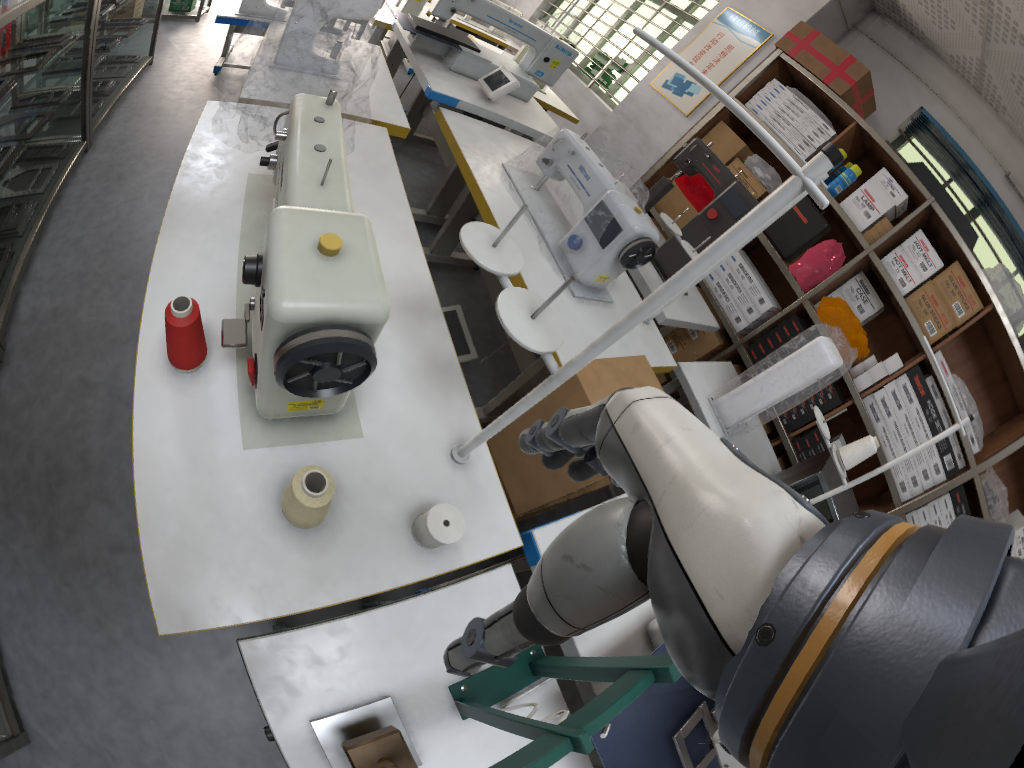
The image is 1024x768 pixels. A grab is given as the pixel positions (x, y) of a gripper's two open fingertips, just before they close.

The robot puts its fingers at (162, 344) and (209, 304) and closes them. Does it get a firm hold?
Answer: Yes

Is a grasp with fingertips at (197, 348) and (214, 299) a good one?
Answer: No

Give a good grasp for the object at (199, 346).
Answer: [[159, 329], [208, 319]]

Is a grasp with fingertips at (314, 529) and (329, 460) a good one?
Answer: Yes

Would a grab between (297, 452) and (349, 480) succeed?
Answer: No

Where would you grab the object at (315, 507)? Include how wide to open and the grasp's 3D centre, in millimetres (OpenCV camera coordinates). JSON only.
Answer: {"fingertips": [[283, 477], [337, 507]], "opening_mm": 69, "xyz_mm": [-225, 122, 409]}

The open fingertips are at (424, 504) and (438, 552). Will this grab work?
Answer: Yes

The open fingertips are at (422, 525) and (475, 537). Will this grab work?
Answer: No

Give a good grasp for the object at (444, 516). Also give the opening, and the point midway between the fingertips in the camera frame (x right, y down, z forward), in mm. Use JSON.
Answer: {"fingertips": [[425, 503], [449, 552]], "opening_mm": 76, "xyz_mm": [-104, 199, 535]}

